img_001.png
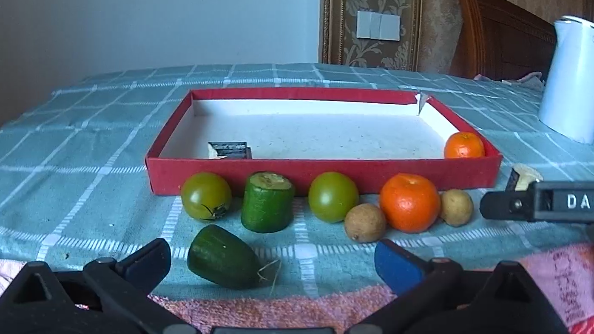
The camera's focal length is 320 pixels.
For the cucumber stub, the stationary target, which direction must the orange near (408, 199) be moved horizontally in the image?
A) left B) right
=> A)
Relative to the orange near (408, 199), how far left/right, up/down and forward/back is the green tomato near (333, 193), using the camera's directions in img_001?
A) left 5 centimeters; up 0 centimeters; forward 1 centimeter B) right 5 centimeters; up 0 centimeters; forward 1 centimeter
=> A)
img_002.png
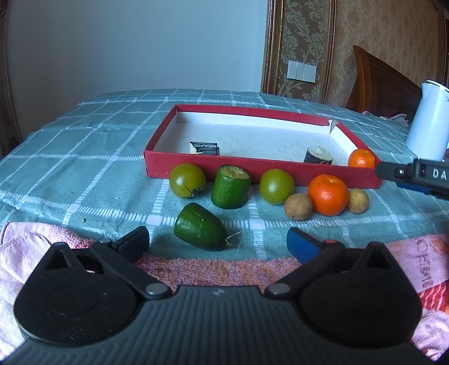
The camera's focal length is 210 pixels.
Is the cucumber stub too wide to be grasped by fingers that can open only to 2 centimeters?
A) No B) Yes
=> B)
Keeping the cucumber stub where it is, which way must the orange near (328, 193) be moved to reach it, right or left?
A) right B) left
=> B)
